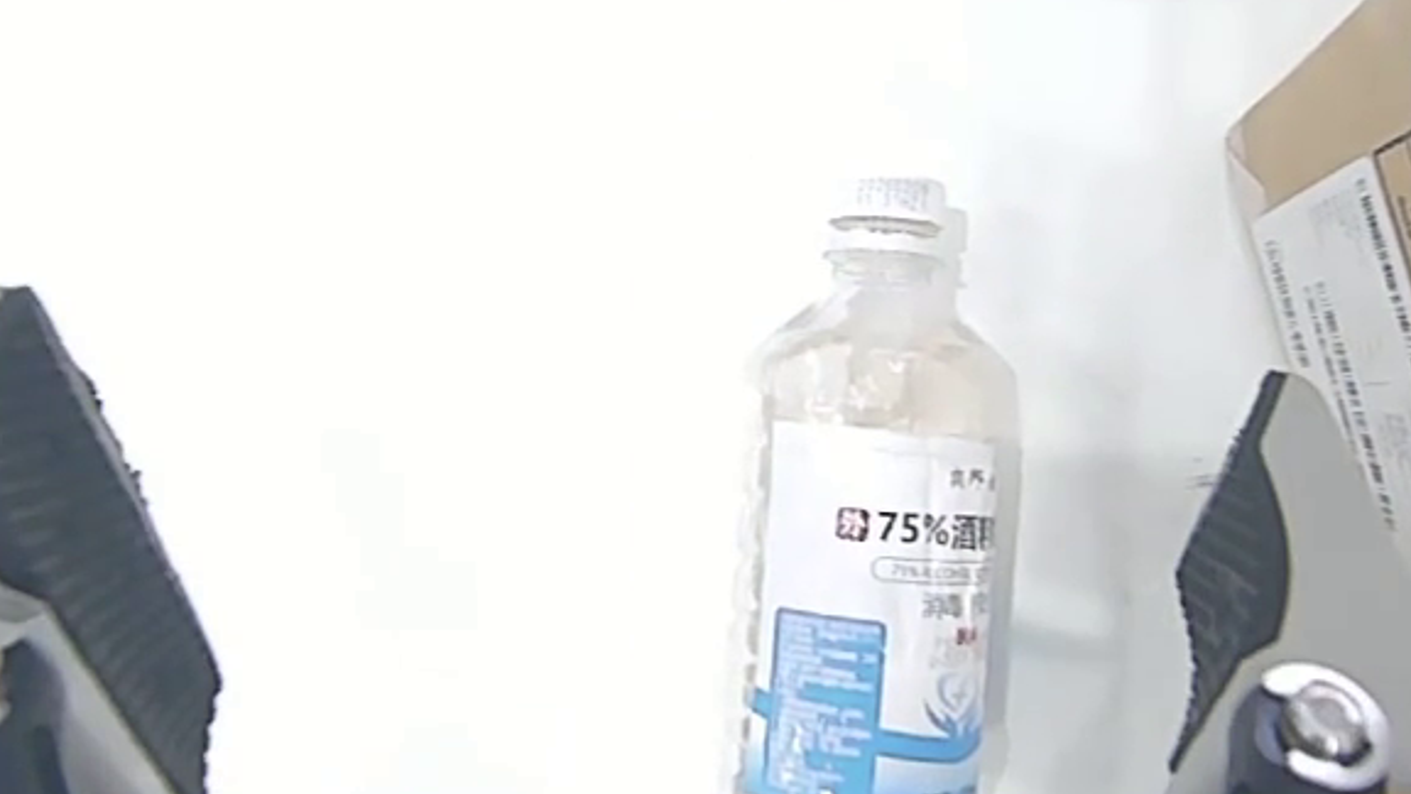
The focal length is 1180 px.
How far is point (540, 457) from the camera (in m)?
0.353
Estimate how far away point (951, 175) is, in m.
0.331
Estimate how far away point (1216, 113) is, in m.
0.317
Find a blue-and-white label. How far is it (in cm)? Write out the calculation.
Pixel: (875, 594)
Edge pixels: (759, 617), (991, 637)
Size in pixels = √((991 - 759)² + (637 - 617)²) = 233 px
True size ≈ 5.5 cm
Depth = focal length × true size / size in pixels = 1180 × 5.5 / 233 = 27.9 cm
